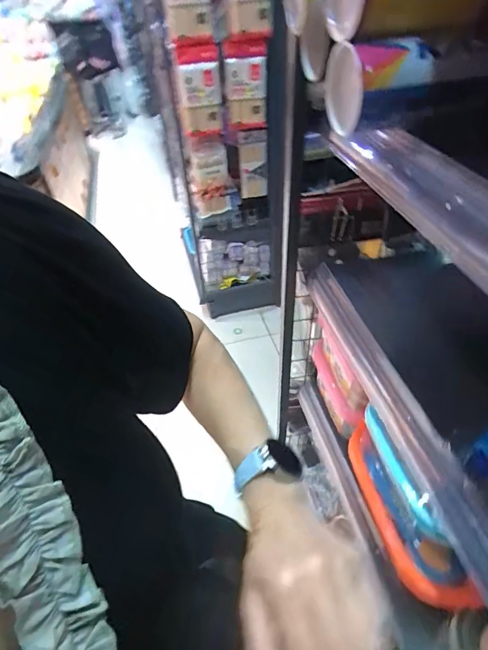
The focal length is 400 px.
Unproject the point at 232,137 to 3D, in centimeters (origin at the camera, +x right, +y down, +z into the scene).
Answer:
(-4.2, -67.4, 142.0)

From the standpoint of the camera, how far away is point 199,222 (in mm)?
1641

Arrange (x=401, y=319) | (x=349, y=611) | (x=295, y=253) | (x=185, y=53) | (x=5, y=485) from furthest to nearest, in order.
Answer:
(x=185, y=53)
(x=295, y=253)
(x=401, y=319)
(x=349, y=611)
(x=5, y=485)

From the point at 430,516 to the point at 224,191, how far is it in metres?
1.305

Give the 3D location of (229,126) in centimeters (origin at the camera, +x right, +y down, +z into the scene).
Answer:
(-5.2, -69.6, 138.5)

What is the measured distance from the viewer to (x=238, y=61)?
1201 mm

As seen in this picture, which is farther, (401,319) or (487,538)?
(401,319)

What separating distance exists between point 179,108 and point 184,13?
25.1 cm

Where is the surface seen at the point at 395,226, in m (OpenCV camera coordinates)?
(0.269, -0.175, 0.704)

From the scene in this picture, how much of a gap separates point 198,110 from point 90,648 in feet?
4.359

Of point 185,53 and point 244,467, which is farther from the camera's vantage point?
point 185,53

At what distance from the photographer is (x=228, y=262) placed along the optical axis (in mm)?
1778

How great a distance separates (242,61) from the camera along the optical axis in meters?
1.224

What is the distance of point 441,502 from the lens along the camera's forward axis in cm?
39.4

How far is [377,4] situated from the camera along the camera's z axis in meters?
0.359

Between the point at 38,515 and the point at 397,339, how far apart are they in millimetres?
543

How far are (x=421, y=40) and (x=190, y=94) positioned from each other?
108.8 centimetres

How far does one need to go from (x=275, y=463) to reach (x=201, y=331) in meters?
0.156

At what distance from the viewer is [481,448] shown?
39.5cm

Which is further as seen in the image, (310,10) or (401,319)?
(401,319)

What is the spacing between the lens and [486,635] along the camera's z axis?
0.438m

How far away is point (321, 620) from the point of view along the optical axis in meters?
0.239

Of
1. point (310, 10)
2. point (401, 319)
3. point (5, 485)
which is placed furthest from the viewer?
point (401, 319)
